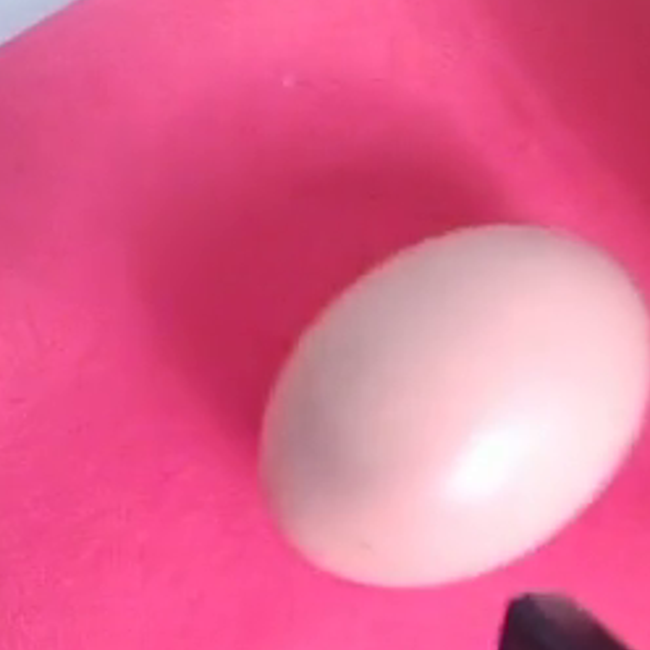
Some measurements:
I'd like to know the width of the egg.
Options: 3 centimeters | 12 centimeters | 24 centimeters | 6 centimeters

6 centimeters

